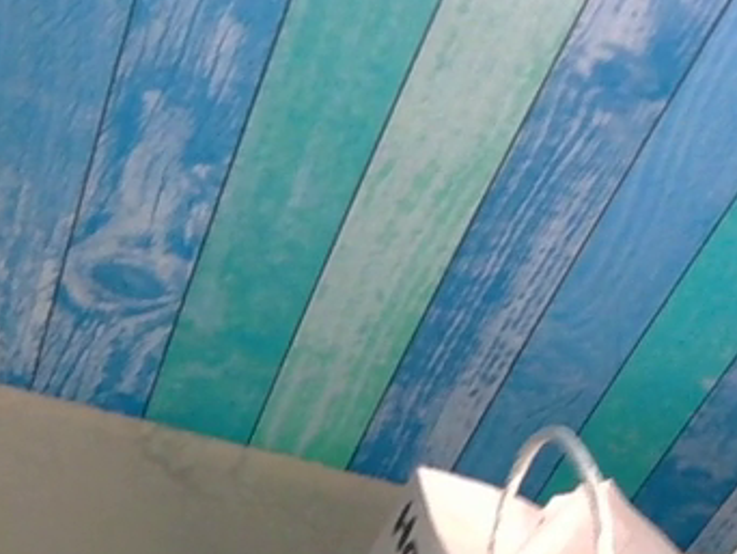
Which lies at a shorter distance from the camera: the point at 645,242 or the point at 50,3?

The point at 50,3.

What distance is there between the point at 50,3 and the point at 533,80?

333 millimeters.

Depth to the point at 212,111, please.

599 millimeters.

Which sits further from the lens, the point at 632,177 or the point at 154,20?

The point at 632,177.

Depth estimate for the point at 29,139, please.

589 millimeters.

